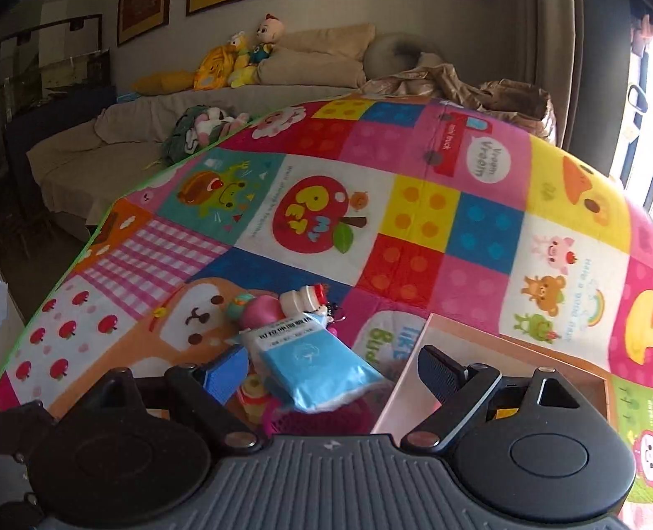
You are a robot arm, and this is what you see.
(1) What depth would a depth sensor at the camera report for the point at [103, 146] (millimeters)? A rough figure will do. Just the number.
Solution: 1644
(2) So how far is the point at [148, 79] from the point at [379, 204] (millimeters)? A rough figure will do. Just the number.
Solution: 1811
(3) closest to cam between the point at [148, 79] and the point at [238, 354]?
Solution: point at [238, 354]
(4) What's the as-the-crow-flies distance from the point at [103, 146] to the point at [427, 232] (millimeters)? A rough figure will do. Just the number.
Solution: 2247
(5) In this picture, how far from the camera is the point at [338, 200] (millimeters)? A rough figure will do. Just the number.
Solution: 470
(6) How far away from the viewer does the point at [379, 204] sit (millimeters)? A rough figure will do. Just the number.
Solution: 450
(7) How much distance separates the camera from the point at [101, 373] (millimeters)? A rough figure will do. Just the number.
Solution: 258
